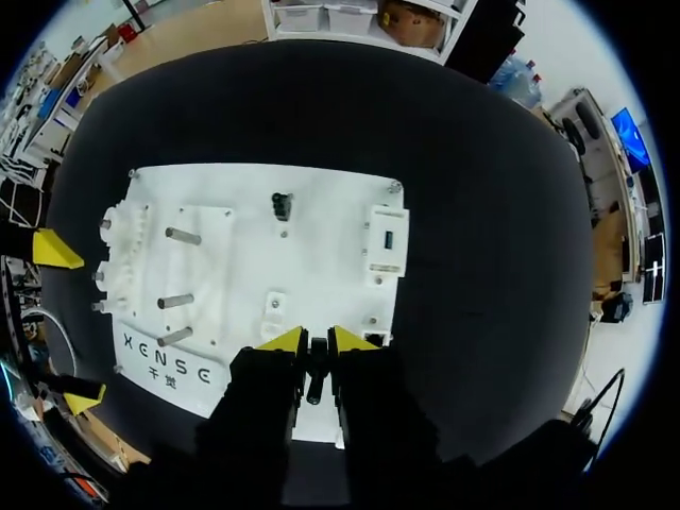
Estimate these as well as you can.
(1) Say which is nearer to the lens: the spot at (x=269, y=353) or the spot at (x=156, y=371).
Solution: the spot at (x=269, y=353)
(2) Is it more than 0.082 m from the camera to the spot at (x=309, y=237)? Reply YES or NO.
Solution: YES
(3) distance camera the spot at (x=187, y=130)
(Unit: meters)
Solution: 0.19 m
